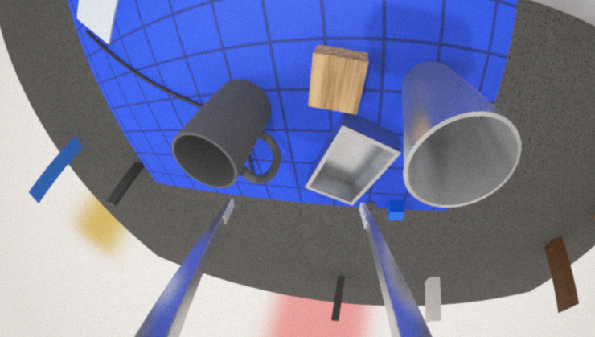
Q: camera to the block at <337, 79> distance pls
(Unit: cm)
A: About 19.4 cm.
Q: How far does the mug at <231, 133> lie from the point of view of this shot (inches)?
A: Looks like 7.8 in.
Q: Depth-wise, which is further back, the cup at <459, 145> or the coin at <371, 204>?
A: The coin is the more distant one.
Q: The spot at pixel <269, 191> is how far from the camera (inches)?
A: That's 15.4 in.
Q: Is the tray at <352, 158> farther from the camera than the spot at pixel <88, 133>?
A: No
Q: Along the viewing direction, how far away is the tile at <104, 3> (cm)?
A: I'd say 18.3 cm.
